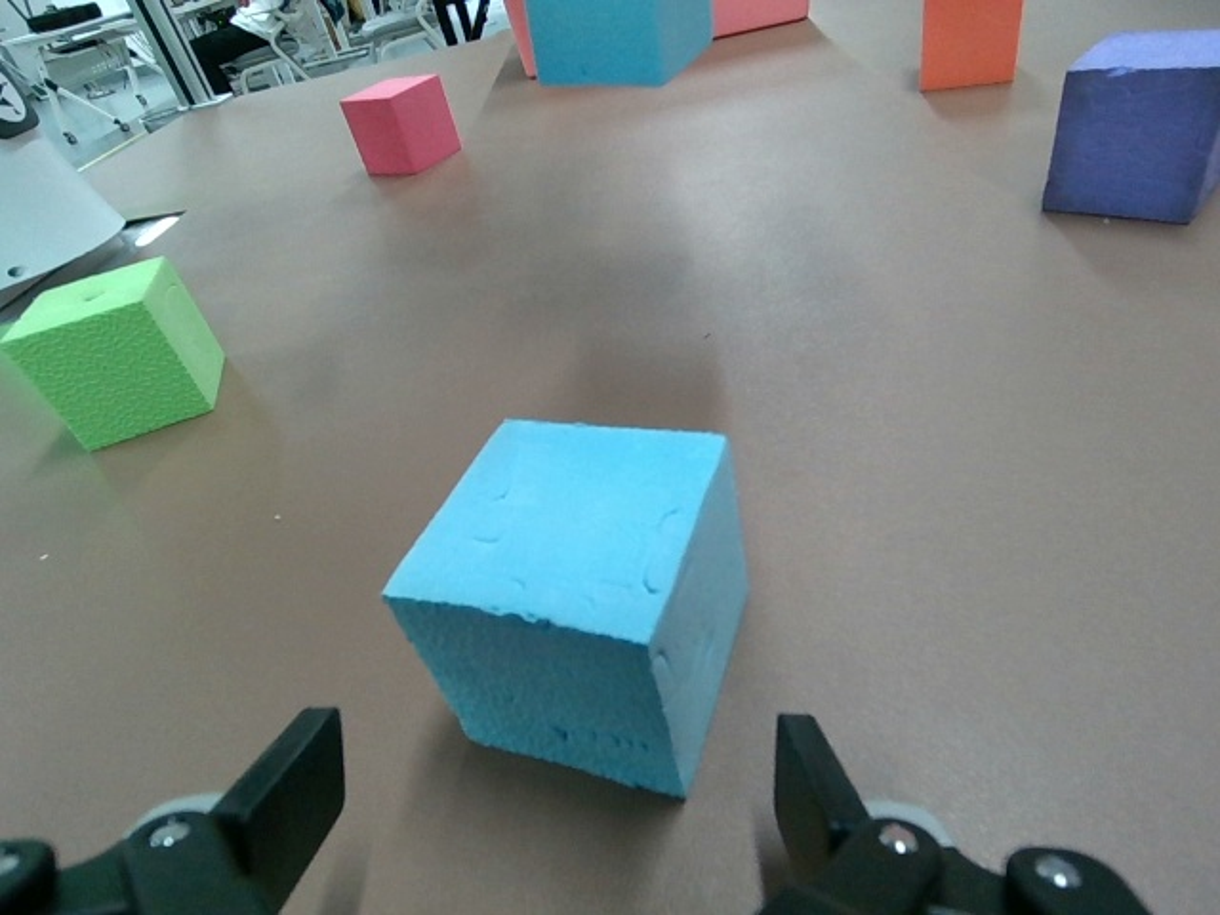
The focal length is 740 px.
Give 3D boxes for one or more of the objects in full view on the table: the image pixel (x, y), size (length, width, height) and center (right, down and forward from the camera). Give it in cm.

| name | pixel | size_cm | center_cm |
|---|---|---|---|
| light blue foam cube | [578, 595] | [5.9, 5.8, 6.0] | [-0.4, 3.6, 17.6] |

